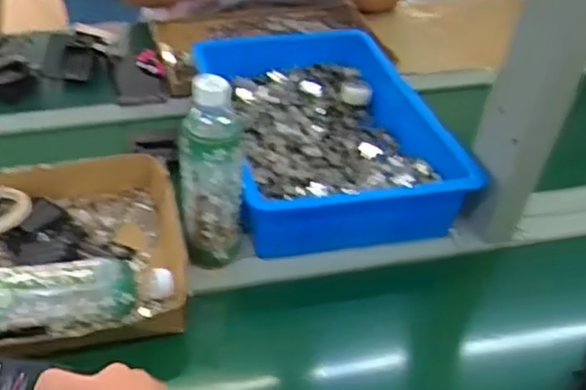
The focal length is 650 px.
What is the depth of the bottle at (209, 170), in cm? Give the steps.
Opposite edges: (209, 74), (209, 268)
Actual size ≈ 20.5 cm
Apparent size = 268 − 74 = 194 px
Depth = focal length × actual size / apparent size = 650 × 20.5 / 194 = 68.7 cm
